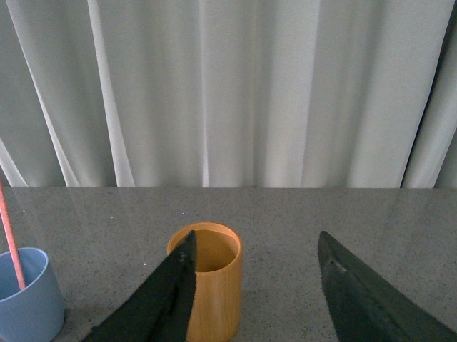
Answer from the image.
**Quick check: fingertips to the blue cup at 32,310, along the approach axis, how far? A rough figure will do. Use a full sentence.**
Looking down the gripper's axis, the fingertips are behind the blue cup at 32,310 by 11 cm.

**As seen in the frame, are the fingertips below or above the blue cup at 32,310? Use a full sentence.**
In the frame, the fingertips are above the blue cup at 32,310.

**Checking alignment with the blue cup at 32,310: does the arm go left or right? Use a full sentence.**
To center on the blue cup at 32,310, the arm must translate left.

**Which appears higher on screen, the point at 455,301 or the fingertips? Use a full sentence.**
The fingertips are higher in the photo.

